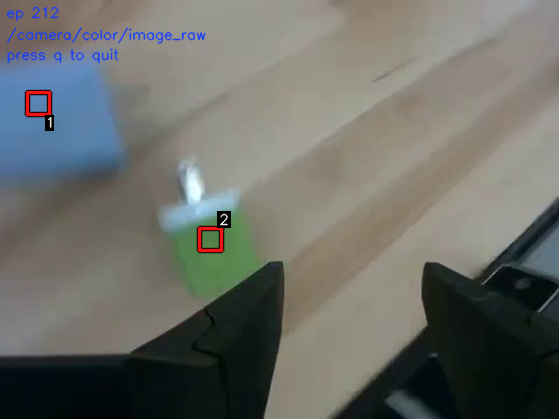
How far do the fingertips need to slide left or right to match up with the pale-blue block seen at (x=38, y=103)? Left 111 mm.
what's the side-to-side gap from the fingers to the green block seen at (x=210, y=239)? Left 56 mm.
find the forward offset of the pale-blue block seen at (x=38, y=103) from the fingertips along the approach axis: ~42 mm.
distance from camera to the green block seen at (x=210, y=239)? ~156 mm.
